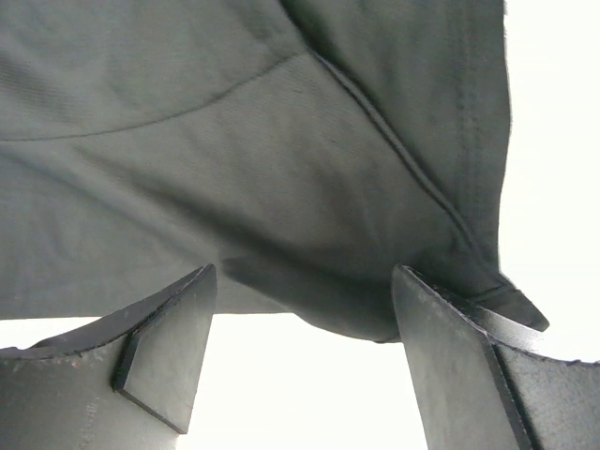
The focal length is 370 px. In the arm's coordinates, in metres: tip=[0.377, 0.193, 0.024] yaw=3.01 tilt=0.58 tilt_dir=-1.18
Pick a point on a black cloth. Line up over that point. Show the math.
Black cloth: pixel (305, 145)
Where the gripper would land: (312, 262)
Gap right in the image ≈ -0.003 m
Gap up in the image ≈ 0.050 m
Image right, in the arm's axes = (cos(yaw), sin(yaw)) = (cos(3.01), sin(3.01)) = (-0.991, 0.131)
Image up, in the arm's axes = (-sin(yaw), cos(yaw)) = (-0.131, -0.991)
Move = gap right · image right + gap up · image up = -0.003 · (-0.991, 0.131) + 0.050 · (-0.131, -0.991) = (-0.004, -0.050) m
Target = tip + move = (0.377, 0.193) + (-0.004, -0.050) = (0.373, 0.143) m
Distance to move = √((-0.004)² + (-0.050)²) = 0.050 m
Already lined up (within 0.02 m)? 0.050 ≥ 0.02, so no
